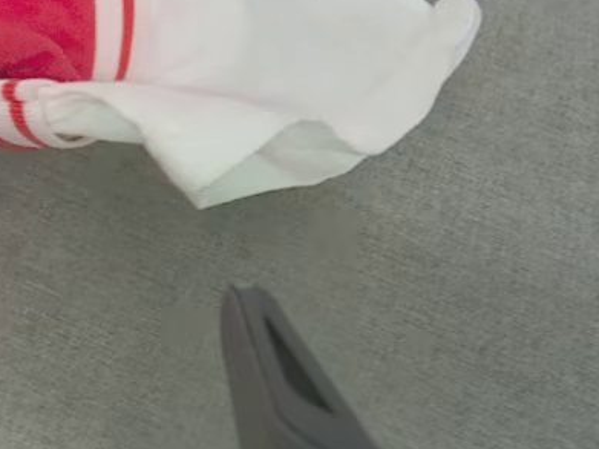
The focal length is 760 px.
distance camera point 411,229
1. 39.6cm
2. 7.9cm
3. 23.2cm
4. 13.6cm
3
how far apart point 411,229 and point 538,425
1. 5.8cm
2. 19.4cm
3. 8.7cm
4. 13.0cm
1
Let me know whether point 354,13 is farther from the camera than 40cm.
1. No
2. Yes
1
